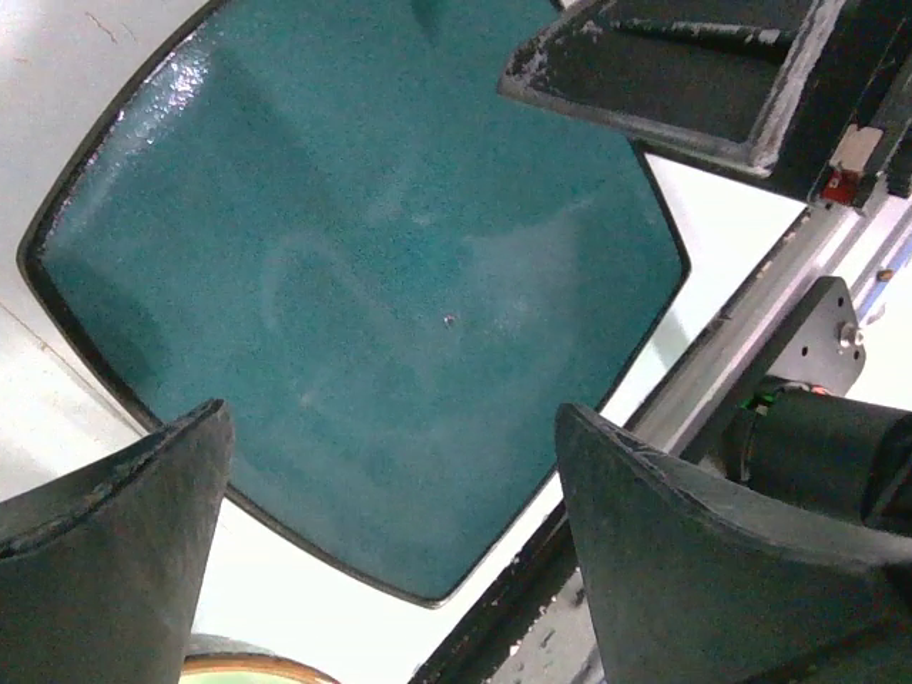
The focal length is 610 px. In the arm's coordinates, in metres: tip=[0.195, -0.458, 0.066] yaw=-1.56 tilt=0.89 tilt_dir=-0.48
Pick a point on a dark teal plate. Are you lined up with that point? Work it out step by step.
Dark teal plate: at (362, 250)
Where the gripper would land if it went straight down: (318, 386)
Gap right in the image ≈ 0.014 m
Gap up in the image ≈ 0.041 m
Image right, in the arm's axes = (cos(yaw), sin(yaw)) = (cos(-1.56), sin(-1.56)) = (0.011, -1.000)
Image up, in the arm's axes = (-sin(yaw), cos(yaw)) = (1.000, 0.011)
Move = gap right × image right + gap up × image up = 0.014 × (0.011, -1.000) + 0.041 × (1.000, 0.011) = (0.041, -0.014) m
New position = tip + move = (0.195, -0.458) + (0.041, -0.014) = (0.236, -0.472) m
Distance to move = √(0.041² + (-0.014)²) = 0.043 m
Lined up (within 0.02 m)? 0.043 ≥ 0.02, so no
